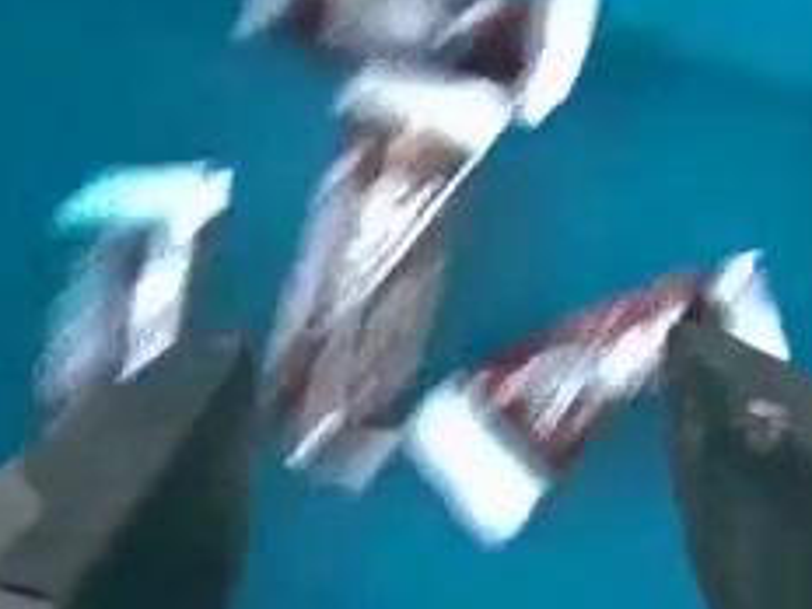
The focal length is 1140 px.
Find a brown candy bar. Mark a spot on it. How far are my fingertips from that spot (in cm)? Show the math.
Where the fingertips would meet: at (472, 382), depth ≈ 11.0 cm
Brown candy bar: at (512, 414), depth ≈ 23.9 cm
Ahead = object depth − fingertip depth = 23.9 − 11.0 = 12.9 cm
Right of the fingertips ≈ 2.0 cm
Down from the fingertips ≈ 2.9 cm
Straight-line distance = √(ahead² + right² + down²) = √(12.9² + 2.0² + 2.9²) = 13.4 cm
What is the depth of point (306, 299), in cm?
24.2
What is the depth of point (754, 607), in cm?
8.6
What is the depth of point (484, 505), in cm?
23.7
